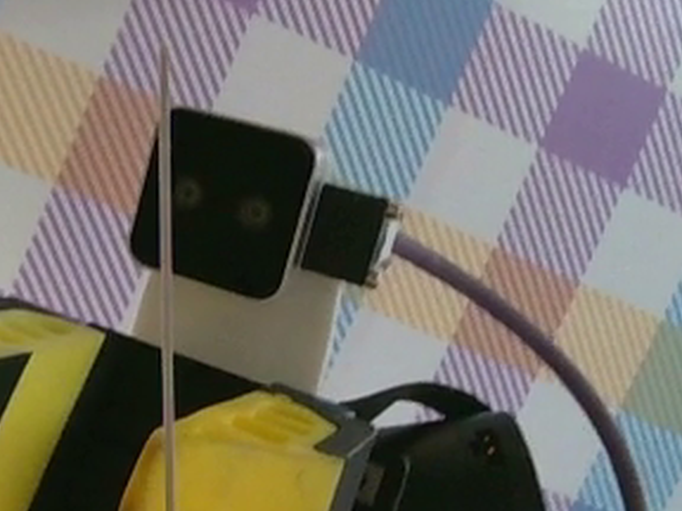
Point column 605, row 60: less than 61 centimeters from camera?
no

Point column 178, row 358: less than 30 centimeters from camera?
yes

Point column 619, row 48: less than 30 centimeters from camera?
no

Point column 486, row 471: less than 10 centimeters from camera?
no

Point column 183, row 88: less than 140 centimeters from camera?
yes

